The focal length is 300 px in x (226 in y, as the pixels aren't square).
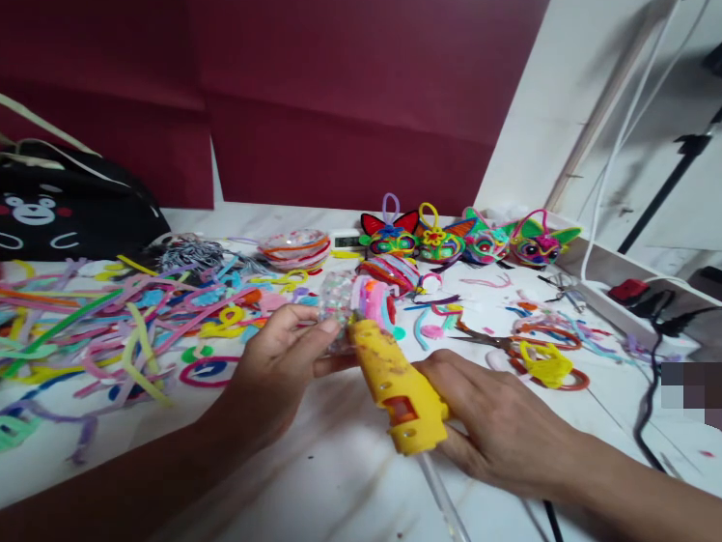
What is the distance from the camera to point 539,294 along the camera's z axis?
1.564 ft

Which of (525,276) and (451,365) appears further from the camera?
(525,276)

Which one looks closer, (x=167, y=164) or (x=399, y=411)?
(x=399, y=411)

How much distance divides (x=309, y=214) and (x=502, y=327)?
44.0cm

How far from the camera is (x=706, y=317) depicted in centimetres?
34.7

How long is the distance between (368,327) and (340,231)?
426 millimetres

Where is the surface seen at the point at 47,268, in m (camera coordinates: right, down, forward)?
(-0.436, -0.004, 0.467)

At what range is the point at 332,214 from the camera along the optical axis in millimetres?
608

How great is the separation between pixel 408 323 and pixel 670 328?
0.33 meters

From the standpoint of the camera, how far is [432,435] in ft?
0.50

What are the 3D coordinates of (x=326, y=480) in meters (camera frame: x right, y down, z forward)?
(-0.024, 0.200, 0.216)

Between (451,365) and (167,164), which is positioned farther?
(167,164)

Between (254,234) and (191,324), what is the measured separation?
343 millimetres

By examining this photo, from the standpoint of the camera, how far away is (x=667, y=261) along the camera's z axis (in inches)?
30.63

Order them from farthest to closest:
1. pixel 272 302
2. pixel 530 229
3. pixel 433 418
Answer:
pixel 530 229
pixel 272 302
pixel 433 418

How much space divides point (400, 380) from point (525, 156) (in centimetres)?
65.0

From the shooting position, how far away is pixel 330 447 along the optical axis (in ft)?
0.78

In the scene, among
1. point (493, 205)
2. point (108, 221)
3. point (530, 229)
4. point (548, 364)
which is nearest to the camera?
point (548, 364)

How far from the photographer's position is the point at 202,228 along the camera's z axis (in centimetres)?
62.7

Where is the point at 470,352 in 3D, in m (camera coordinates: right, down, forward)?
(0.133, 0.131, 0.349)

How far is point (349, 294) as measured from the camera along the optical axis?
242mm

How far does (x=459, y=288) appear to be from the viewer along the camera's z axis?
0.48 meters

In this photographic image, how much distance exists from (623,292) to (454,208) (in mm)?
372
